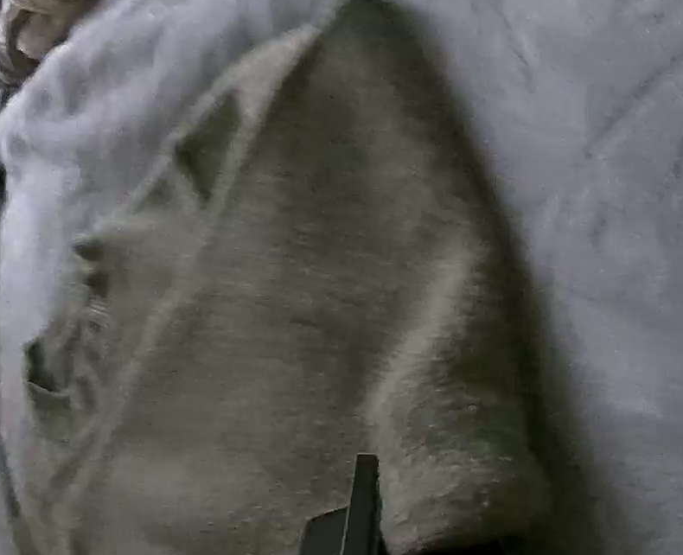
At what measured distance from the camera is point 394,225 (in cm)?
12.7

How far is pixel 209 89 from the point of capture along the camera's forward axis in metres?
0.202

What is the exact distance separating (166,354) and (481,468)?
0.479ft

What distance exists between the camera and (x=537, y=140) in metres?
0.102

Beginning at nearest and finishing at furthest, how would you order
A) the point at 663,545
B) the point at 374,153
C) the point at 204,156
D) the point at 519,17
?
the point at 663,545 → the point at 519,17 → the point at 374,153 → the point at 204,156

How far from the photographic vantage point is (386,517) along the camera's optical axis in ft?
0.285

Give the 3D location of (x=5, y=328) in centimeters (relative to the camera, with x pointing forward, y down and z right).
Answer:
(47.4, 4.1, -35.3)

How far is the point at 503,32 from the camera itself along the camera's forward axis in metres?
0.110

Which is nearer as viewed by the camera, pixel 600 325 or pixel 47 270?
pixel 600 325

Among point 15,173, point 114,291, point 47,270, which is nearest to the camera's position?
point 114,291

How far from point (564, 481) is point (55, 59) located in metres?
0.440

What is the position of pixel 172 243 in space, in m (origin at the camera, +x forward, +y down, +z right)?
(0.219, -0.016, -0.072)

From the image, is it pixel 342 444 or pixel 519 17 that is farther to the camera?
pixel 342 444

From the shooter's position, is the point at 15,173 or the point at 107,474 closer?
the point at 107,474

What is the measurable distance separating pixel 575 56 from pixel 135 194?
215 mm

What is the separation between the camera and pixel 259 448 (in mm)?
159

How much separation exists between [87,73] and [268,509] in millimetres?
286

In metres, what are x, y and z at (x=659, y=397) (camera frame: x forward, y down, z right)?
(0.079, 0.020, 0.055)

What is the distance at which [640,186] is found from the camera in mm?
86

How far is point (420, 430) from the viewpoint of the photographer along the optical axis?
0.095 meters

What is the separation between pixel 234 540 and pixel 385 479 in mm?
96

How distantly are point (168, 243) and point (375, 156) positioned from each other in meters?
0.123

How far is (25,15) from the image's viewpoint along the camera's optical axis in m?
0.433
